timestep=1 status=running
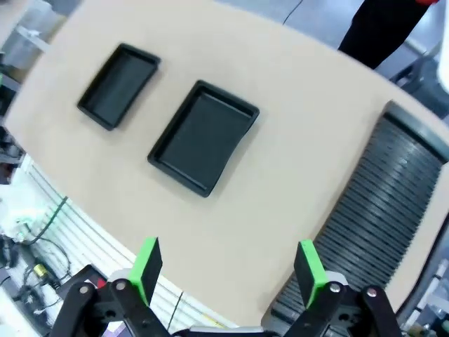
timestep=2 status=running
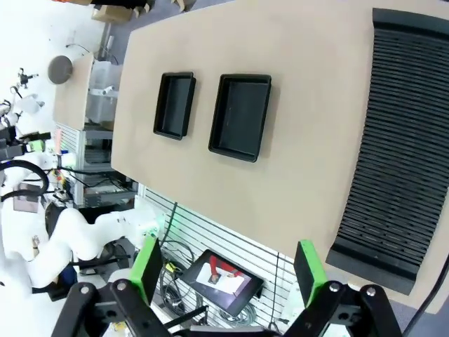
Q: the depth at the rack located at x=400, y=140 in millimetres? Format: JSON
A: {"estimate_mm": 348}
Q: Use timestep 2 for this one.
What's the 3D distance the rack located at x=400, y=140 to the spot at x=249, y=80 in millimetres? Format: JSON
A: {"estimate_mm": 345}
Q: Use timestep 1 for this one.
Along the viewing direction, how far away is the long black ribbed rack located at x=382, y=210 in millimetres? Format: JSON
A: {"estimate_mm": 394}
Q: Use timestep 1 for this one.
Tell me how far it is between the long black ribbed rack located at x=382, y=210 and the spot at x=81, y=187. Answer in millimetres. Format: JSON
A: {"estimate_mm": 626}
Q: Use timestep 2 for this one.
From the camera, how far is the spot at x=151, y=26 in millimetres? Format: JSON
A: {"estimate_mm": 798}
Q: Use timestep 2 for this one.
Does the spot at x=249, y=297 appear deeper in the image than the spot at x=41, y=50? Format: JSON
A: {"estimate": false}
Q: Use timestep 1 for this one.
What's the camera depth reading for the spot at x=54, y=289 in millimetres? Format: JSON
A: {"estimate_mm": 629}
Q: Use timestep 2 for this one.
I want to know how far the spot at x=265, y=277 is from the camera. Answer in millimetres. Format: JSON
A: {"estimate_mm": 718}
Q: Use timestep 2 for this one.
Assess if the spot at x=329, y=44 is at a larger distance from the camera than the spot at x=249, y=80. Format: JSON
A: {"estimate": false}
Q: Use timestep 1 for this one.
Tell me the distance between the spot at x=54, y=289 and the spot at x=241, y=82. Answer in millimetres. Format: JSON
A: {"estimate_mm": 821}
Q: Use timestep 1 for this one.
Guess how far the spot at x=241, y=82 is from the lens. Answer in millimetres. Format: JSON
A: {"estimate_mm": 483}
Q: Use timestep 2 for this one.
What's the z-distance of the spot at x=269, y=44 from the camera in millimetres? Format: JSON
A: {"estimate_mm": 516}
